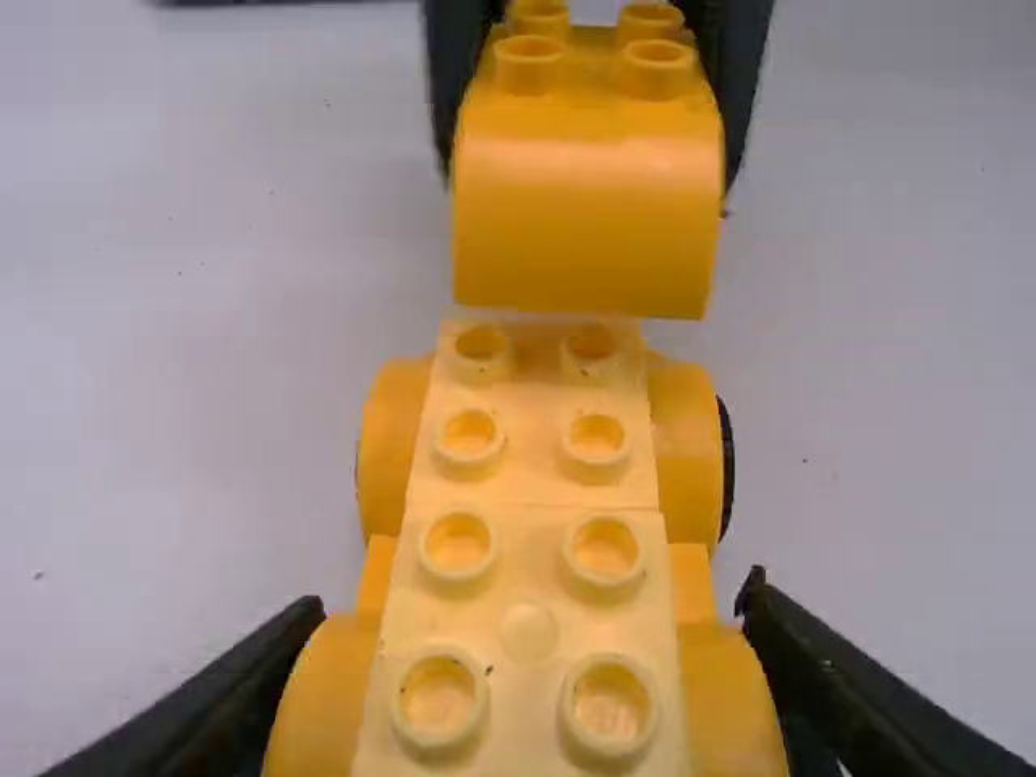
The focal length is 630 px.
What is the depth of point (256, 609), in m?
0.111
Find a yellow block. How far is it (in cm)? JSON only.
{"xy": [588, 174], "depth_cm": 7.3}
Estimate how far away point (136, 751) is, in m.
0.055
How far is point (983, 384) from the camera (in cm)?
14.3
